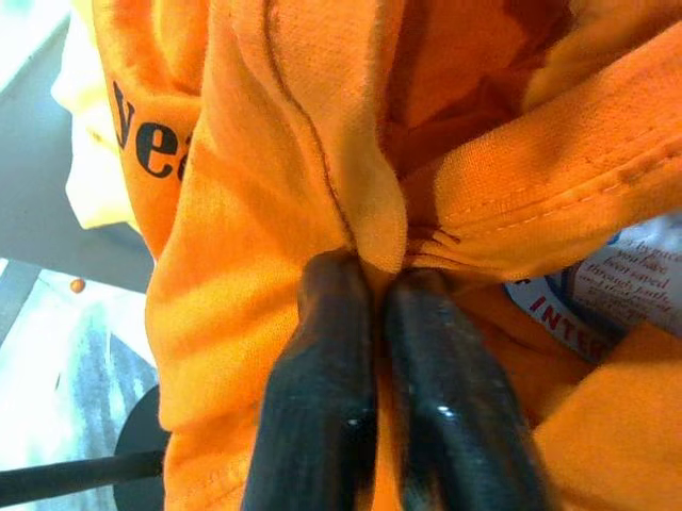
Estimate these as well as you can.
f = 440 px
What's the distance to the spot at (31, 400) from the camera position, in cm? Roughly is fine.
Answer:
92
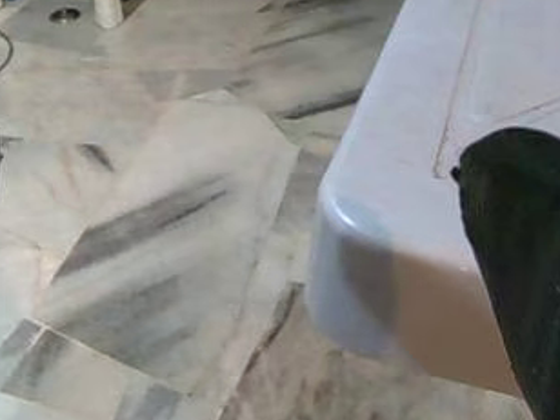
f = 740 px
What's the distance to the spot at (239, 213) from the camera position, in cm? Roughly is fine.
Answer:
130
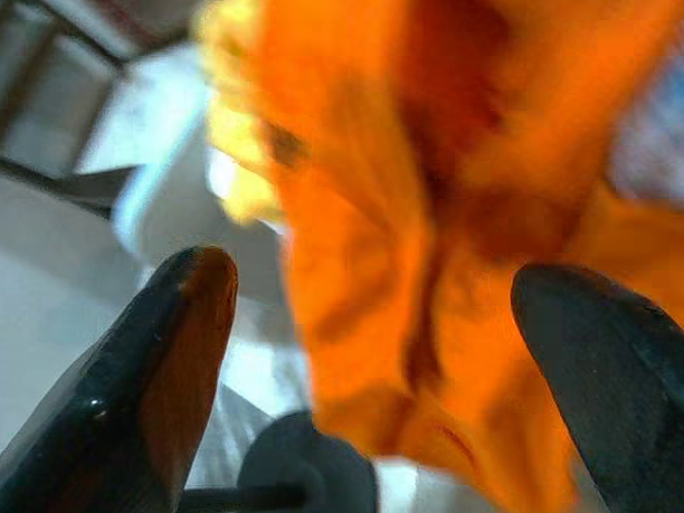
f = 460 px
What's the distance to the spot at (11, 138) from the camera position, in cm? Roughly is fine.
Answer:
85
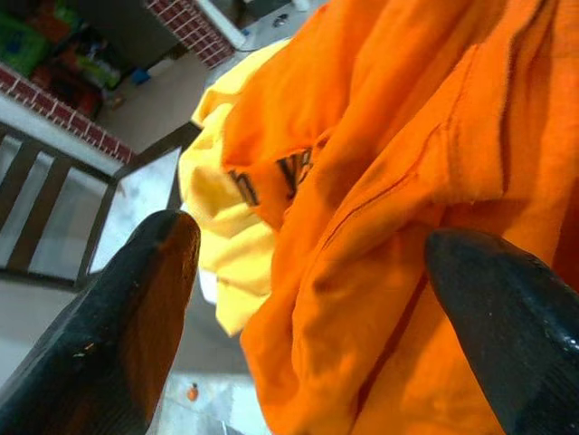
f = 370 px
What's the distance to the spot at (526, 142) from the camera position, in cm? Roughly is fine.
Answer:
11
